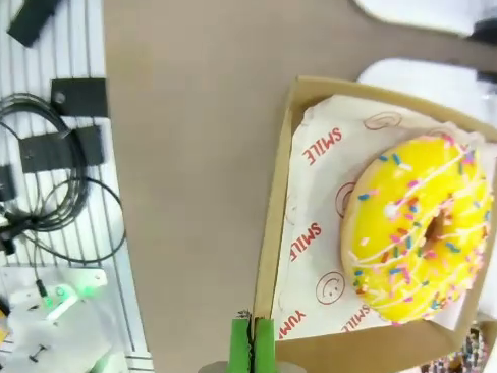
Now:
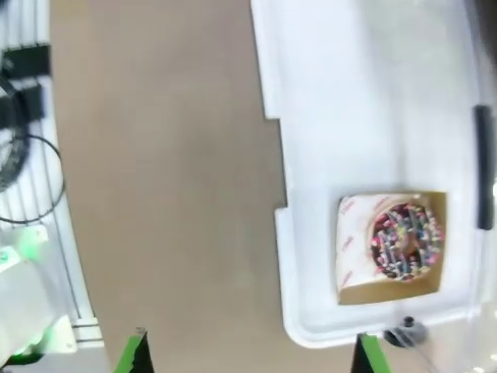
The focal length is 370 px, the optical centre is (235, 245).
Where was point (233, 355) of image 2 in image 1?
out of view
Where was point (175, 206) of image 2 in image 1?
[242, 305]
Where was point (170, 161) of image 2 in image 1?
[241, 265]
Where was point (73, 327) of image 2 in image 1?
[127, 357]
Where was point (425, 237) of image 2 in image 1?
[471, 359]
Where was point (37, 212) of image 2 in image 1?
[95, 254]
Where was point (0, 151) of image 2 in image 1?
[55, 190]
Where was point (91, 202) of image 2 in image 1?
[157, 290]
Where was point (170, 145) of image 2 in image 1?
[243, 249]
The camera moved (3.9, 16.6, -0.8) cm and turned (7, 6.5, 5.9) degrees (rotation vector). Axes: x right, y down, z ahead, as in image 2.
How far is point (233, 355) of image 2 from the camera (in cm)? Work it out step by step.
Match in image 1: out of view, so can't triangulate
Depth ≈ 47.2 cm
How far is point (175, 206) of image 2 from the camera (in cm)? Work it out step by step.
Match in image 1: (242, 305)
Lens distortion: small
Without the rotation = (242, 305) rotated by (-7, -6.5, -5.9) degrees = (208, 354)
Shift in y = 354 - 206 = 148 px
Pixels from centre = 354 - 245 = 109 px
Depth = (focal length * move down - pixels from centre * move ahead) / shift = (370 * 16.6 - 109 * (-0.8)) / 148 = (6142 - (-87.2)) / 148 = 6229.2 / 148 = 42.1 cm
